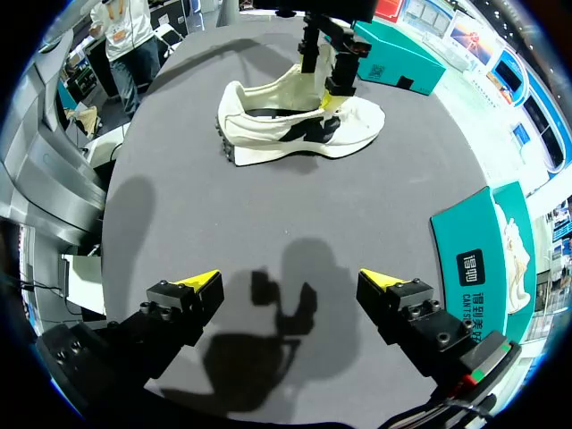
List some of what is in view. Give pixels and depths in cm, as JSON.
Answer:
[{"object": "shoe", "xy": [296, 130], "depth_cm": 24.2}]

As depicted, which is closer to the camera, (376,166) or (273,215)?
(273,215)

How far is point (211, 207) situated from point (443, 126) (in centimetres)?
63.4

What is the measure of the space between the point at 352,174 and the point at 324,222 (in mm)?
98

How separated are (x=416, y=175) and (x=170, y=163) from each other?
18.23 inches

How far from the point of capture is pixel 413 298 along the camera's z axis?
0.060 metres

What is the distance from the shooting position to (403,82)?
15.95 inches

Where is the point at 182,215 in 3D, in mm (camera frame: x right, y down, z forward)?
(-161, 15, 252)

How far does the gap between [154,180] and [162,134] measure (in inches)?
4.32

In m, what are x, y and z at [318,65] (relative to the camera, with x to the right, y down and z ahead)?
(0.039, -0.194, 0.209)

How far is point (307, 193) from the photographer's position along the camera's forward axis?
0.916ft

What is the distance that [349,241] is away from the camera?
257mm

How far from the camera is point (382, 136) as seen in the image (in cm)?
33.6

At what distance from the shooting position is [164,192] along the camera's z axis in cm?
26.3

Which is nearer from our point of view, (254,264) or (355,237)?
(254,264)

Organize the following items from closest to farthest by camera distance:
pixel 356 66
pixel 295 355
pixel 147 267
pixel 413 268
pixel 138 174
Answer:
pixel 356 66 < pixel 295 355 < pixel 147 267 < pixel 413 268 < pixel 138 174

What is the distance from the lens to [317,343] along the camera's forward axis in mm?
203

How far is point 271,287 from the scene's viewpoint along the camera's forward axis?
0.750 feet
